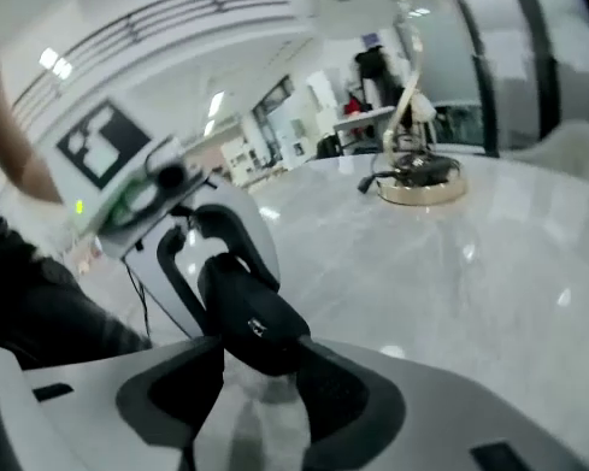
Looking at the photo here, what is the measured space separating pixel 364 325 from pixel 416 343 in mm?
41

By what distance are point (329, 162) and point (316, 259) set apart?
1.619 feet

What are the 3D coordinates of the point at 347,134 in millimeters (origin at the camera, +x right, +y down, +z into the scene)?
(802, -1469, 2500)

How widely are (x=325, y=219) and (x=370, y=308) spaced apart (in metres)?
0.174

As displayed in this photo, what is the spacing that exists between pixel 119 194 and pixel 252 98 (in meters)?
5.734

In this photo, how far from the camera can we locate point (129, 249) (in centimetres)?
9.8

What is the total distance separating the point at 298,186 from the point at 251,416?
495 millimetres

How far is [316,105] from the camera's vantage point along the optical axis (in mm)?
2884

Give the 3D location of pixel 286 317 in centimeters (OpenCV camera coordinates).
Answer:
(-0.4, 5.3, 11.1)

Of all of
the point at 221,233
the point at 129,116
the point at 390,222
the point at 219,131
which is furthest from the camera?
the point at 219,131

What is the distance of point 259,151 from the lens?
5.193m

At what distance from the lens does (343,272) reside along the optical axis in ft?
0.617

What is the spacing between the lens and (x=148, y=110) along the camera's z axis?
2324mm

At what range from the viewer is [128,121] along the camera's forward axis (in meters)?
0.082

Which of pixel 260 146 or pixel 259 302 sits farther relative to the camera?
pixel 260 146

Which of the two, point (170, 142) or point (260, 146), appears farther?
point (260, 146)

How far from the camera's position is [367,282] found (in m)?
0.166

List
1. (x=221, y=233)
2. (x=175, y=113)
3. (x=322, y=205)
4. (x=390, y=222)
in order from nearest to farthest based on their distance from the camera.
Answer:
1. (x=221, y=233)
2. (x=390, y=222)
3. (x=322, y=205)
4. (x=175, y=113)

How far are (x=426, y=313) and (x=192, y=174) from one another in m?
0.207

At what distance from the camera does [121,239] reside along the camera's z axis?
0.311ft

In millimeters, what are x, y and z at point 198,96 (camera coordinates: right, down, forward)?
(-1871, -2958, 2965)

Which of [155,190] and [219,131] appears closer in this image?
[155,190]

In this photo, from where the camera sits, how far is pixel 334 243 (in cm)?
23.4
